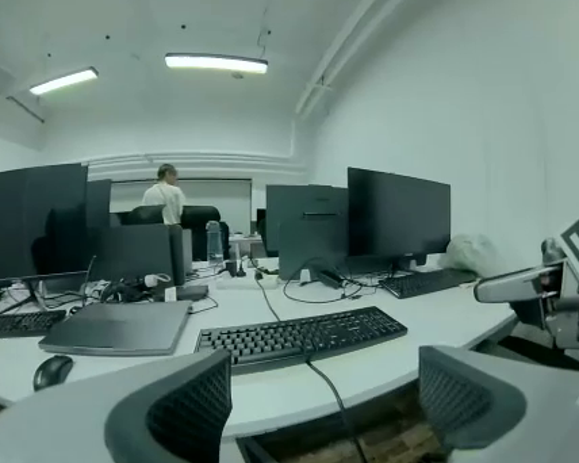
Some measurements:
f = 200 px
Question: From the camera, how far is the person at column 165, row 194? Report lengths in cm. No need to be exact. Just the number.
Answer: 213

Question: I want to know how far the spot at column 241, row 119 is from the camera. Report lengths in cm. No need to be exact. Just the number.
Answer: 315

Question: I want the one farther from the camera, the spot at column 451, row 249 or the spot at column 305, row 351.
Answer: spot at column 451, row 249

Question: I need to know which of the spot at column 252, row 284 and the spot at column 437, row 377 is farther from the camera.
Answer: spot at column 252, row 284

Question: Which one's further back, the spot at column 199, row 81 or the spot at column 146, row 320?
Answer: spot at column 199, row 81

